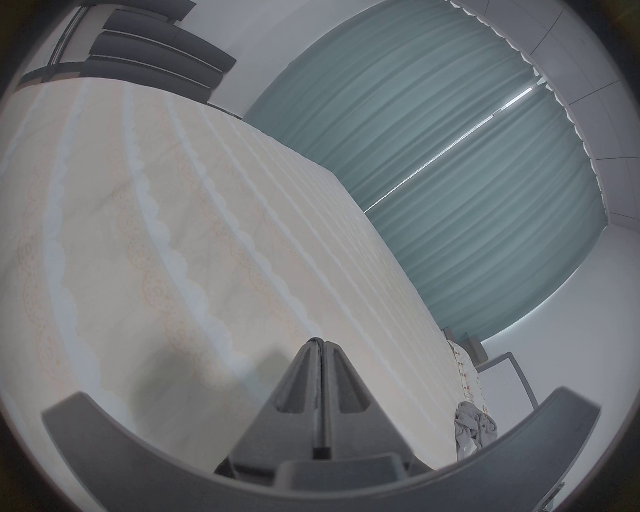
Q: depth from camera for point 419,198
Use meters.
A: ~1.168 meters
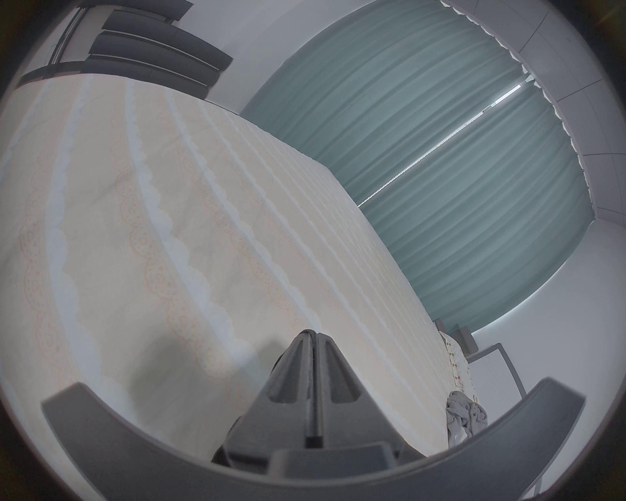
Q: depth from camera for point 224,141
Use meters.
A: ~0.233 meters
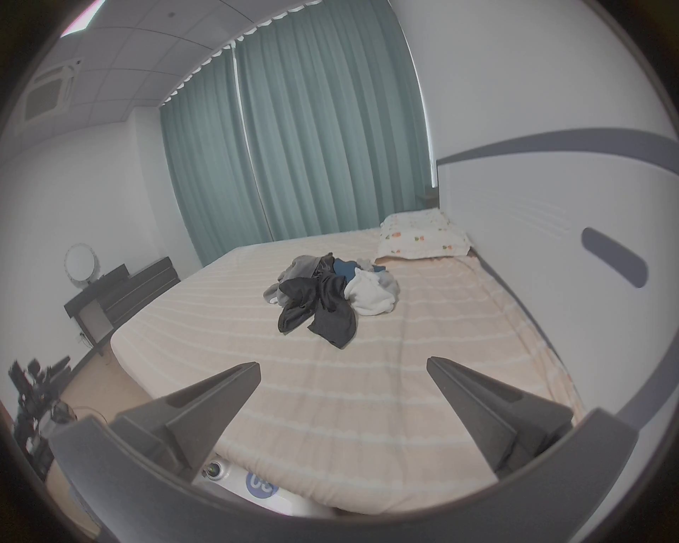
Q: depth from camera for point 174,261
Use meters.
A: ~2.188 meters
